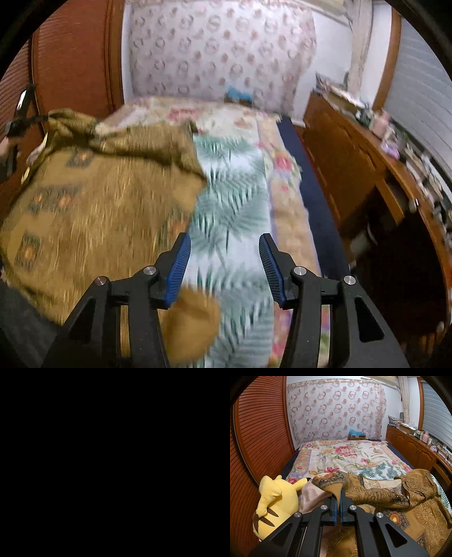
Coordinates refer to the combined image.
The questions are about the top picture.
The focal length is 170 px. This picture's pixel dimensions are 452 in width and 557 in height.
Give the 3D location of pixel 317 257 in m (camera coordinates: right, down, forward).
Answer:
(0.379, 0.259, 0.602)

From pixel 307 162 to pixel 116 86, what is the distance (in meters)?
1.763

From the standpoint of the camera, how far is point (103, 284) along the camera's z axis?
5.5 centimetres

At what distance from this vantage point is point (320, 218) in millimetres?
735

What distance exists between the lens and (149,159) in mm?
351

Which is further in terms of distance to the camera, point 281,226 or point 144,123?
point 144,123

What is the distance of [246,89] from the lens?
191.6cm

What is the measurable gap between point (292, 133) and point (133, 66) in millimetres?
2207

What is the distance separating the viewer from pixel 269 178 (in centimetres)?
86.7

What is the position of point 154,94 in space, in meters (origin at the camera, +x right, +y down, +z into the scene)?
(-0.952, -1.356, 2.013)

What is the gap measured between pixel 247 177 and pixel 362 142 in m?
1.150

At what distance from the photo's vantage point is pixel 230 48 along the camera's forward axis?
1549mm

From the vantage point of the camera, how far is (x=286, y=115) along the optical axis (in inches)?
81.39

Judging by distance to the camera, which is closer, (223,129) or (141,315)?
(141,315)

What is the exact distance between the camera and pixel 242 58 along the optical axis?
163.1 centimetres

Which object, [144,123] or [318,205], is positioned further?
[144,123]

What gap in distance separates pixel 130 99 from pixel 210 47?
133.1cm
